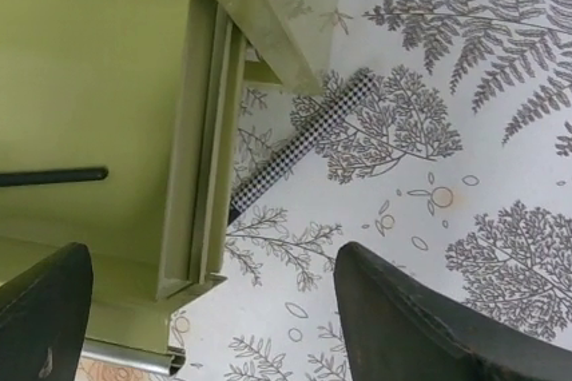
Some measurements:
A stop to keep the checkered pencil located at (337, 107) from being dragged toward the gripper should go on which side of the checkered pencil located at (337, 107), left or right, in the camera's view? left
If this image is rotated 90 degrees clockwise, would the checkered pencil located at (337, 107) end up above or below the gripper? below
